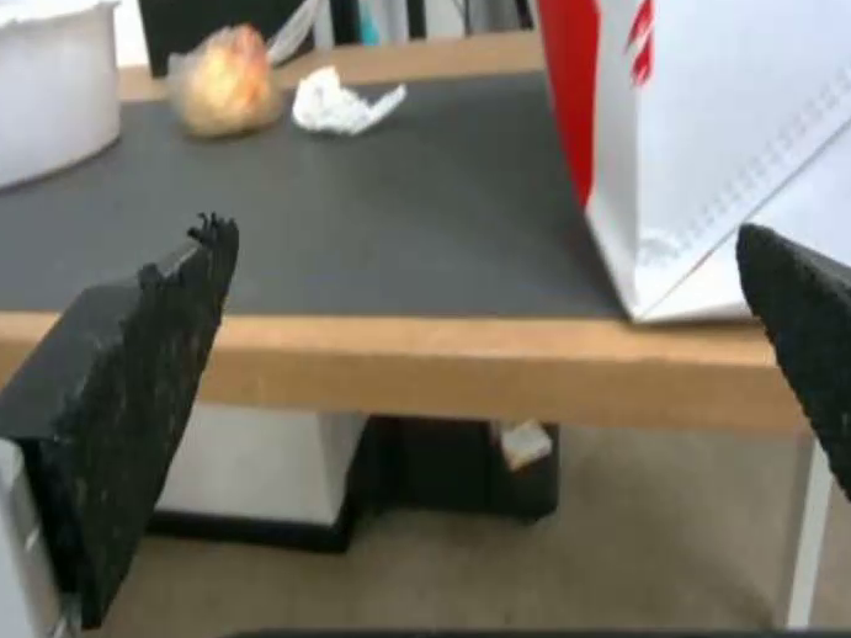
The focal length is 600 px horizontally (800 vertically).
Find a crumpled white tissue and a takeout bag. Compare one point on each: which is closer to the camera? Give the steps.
Crumpled white tissue: pixel (344, 101), depth ≈ 49.5 cm
Takeout bag: pixel (822, 44), depth ≈ 19.2 cm
Depths: 19.2 < 49.5
Closer: takeout bag
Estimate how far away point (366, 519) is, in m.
1.285
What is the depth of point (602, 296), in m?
0.248
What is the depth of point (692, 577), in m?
1.120
